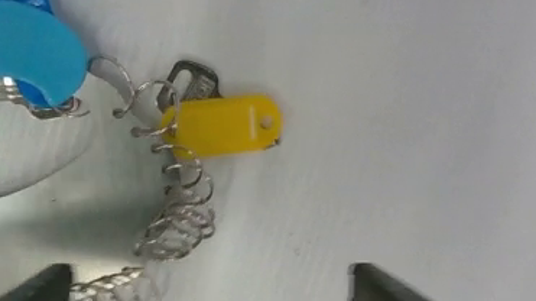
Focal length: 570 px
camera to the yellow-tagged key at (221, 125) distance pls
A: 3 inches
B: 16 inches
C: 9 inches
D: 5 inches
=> C: 9 inches
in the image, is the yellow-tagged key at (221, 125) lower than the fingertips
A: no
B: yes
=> A: no
